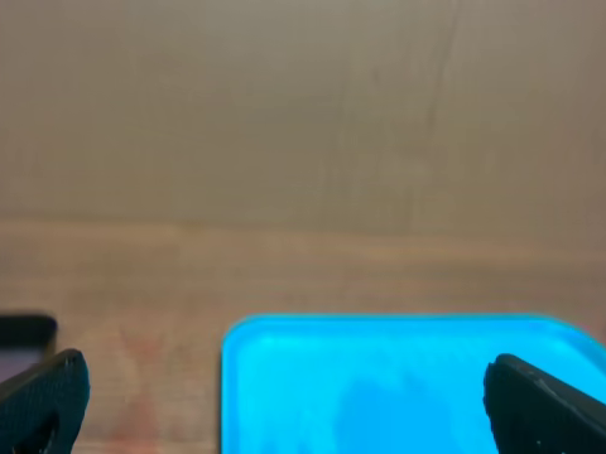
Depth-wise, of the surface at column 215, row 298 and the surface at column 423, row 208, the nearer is the surface at column 215, row 298.
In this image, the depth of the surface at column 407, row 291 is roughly 53.7 cm.
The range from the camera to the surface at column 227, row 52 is 54.7 cm.
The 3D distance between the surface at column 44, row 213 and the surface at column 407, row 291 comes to 53.5 cm.
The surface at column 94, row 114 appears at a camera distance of 55.2 cm.
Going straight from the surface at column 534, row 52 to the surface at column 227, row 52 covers 44.3 cm.
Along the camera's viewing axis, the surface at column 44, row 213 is 59.7 cm out.
